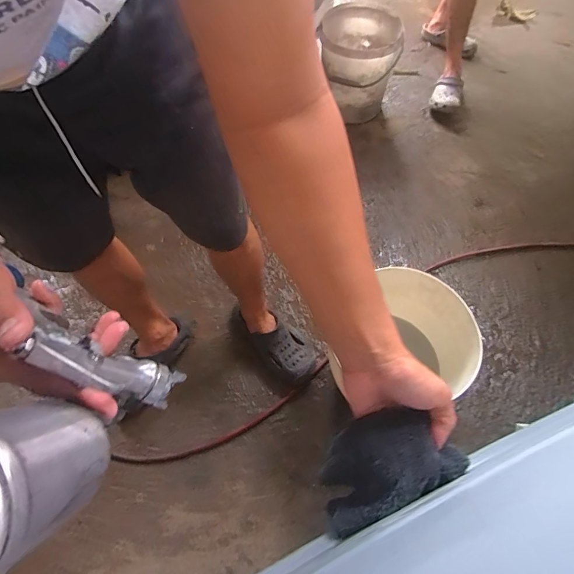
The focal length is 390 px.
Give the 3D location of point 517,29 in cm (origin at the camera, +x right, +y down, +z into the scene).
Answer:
(113.9, -127.1, 190.5)

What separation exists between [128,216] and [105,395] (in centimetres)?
112.8

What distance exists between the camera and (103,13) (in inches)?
14.00

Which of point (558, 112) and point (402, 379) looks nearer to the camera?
point (402, 379)

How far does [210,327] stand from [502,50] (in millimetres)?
1880

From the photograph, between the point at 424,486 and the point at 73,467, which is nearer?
the point at 73,467

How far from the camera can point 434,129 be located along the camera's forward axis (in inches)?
60.55

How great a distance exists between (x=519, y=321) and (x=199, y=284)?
976 mm

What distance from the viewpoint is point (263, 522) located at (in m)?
0.881

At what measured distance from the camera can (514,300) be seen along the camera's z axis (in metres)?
1.179

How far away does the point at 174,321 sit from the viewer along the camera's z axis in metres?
1.099

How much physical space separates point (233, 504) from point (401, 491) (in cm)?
67.3

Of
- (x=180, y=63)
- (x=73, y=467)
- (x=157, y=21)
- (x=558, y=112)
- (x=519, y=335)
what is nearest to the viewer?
(x=73, y=467)

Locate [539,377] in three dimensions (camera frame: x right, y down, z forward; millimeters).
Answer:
(696, 250, 1065)

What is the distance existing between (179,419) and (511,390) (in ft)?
2.947

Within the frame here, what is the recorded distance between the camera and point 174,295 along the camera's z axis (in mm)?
1207

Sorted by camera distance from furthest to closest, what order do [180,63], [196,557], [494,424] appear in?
[494,424] → [196,557] → [180,63]

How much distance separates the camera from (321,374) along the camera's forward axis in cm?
105.5

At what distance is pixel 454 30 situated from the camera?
1.504 metres

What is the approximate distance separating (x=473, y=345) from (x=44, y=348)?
818 mm

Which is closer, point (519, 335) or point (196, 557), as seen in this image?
point (196, 557)

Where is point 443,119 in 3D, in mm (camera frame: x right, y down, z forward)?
(659, -706, 1630)

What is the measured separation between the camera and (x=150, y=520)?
89.9 centimetres
